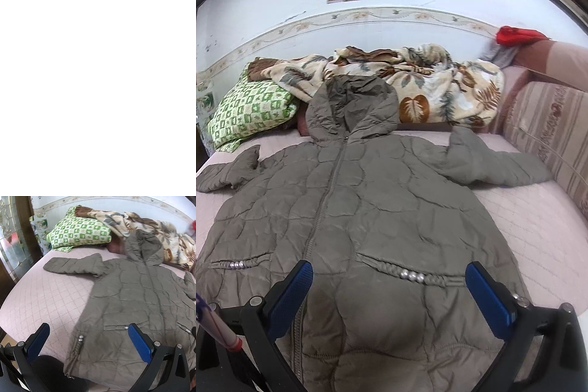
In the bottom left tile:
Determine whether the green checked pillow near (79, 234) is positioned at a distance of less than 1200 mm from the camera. Yes.
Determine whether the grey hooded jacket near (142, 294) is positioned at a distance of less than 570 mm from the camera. Yes.
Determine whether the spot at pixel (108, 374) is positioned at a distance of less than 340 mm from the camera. Yes.
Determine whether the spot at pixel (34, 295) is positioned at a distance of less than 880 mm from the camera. Yes.
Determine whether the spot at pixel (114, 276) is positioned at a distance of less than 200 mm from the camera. No.
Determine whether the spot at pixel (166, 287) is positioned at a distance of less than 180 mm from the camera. No.
